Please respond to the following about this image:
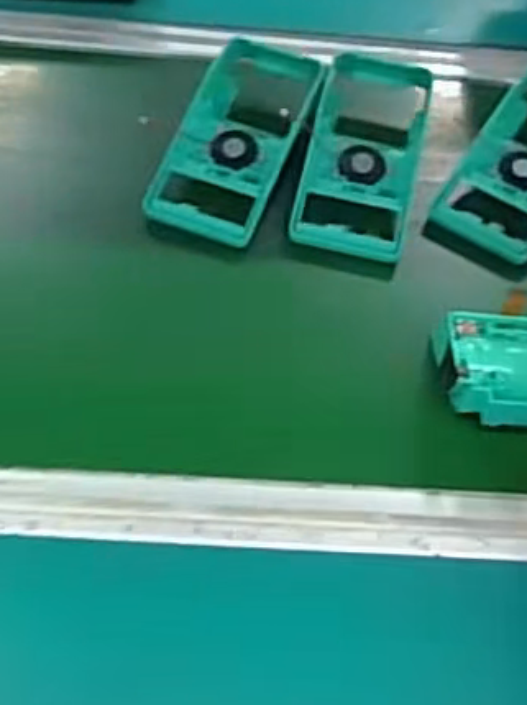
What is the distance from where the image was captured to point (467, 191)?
2.252 feet

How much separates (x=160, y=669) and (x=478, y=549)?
1.570ft

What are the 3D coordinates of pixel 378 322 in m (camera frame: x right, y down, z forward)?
(0.108, -0.028, 0.871)

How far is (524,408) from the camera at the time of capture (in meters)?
0.54

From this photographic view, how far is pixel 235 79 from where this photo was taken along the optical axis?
721 millimetres

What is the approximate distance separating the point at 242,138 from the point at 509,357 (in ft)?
0.85

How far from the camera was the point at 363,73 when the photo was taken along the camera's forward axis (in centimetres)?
72.9

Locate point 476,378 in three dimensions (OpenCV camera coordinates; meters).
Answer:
(0.122, 0.015, 0.535)

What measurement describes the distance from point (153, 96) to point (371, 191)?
0.28 metres

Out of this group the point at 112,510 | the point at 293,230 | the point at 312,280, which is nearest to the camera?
the point at 112,510

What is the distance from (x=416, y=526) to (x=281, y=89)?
38.3 centimetres

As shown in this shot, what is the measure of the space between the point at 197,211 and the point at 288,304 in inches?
10.02

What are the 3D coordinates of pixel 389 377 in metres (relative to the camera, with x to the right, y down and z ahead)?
(0.119, 0.023, 0.878)

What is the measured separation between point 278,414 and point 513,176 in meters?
0.33

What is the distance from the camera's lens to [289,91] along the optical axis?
0.73 meters

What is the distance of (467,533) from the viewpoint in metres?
0.51

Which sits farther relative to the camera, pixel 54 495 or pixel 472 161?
pixel 472 161

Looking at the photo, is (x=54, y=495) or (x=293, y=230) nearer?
(x=54, y=495)

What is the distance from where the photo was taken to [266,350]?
0.88m

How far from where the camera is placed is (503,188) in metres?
0.67

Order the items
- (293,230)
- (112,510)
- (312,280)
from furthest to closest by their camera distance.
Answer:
(312,280) > (293,230) > (112,510)

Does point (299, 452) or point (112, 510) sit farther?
point (299, 452)

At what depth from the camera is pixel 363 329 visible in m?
0.87
